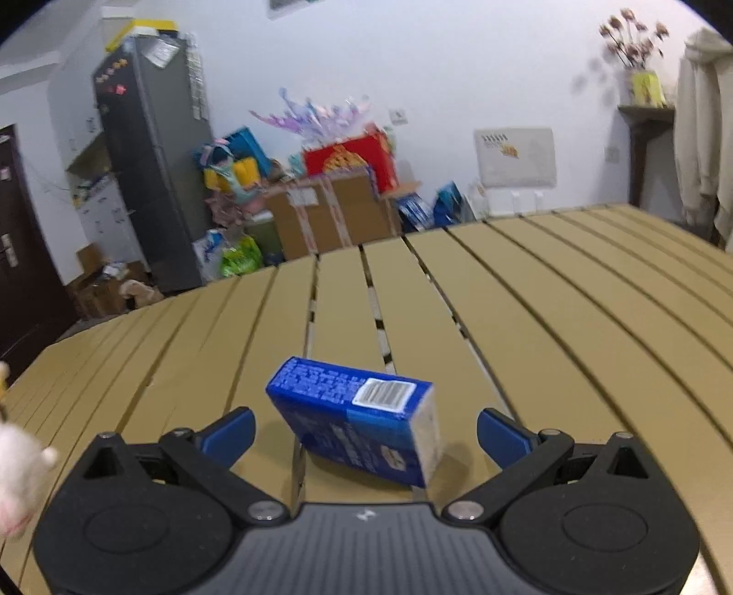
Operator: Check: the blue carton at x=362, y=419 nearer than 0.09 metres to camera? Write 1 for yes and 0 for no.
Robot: 0
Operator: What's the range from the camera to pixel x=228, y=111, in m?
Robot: 1.77 metres
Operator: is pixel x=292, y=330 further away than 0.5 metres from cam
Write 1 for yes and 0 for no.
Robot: 0
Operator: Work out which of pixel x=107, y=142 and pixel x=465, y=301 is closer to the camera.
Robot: pixel x=465, y=301
